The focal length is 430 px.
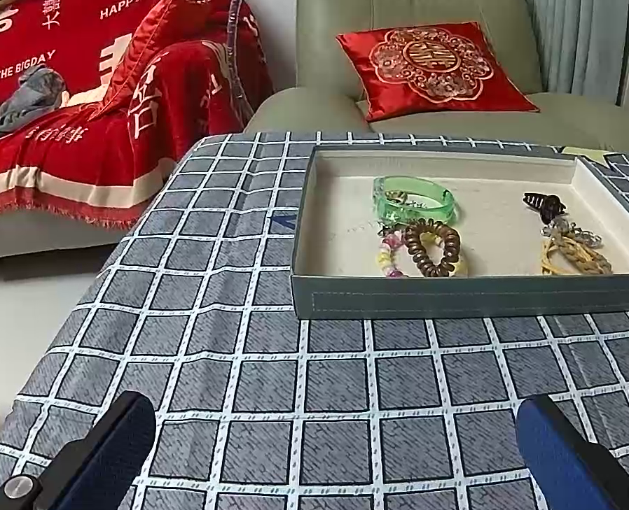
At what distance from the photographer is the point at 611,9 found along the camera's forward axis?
0.90 meters

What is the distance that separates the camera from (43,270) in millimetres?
1271

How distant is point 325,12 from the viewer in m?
1.16

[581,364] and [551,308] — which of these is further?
[551,308]

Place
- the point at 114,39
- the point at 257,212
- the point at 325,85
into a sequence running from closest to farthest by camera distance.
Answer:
the point at 257,212 < the point at 325,85 < the point at 114,39

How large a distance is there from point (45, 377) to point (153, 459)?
0.341ft

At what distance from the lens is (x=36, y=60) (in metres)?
1.30

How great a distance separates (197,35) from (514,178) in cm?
99.7

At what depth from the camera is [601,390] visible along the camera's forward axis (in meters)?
0.21

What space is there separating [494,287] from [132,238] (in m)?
0.29

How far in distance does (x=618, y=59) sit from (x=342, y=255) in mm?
1263

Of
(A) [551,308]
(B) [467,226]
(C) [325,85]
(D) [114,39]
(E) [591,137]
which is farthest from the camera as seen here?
(D) [114,39]

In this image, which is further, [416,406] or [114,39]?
[114,39]

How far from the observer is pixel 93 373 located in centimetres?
24.4

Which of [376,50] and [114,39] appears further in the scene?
[114,39]

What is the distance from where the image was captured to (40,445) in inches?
7.73

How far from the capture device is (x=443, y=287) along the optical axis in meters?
0.25

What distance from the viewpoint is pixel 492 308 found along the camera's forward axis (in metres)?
0.26

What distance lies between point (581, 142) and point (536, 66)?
60.3 centimetres

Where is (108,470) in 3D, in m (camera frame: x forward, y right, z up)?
(0.073, -0.043, -0.043)

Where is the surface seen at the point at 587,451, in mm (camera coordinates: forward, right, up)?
(66, 53, -38)

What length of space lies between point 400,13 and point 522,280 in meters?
1.17

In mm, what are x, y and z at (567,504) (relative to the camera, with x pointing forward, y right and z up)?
(64, 50, -49)
